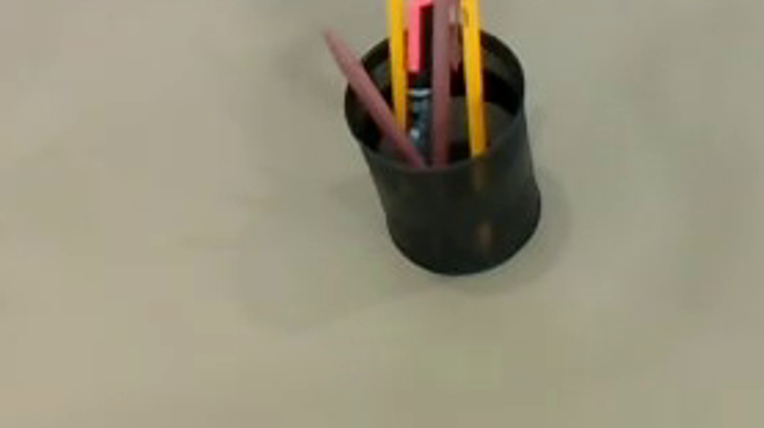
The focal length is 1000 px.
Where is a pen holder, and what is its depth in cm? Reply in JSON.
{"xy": [461, 216], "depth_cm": 46.7}
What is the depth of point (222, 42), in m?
0.614
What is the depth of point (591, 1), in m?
0.591
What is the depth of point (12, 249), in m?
0.553
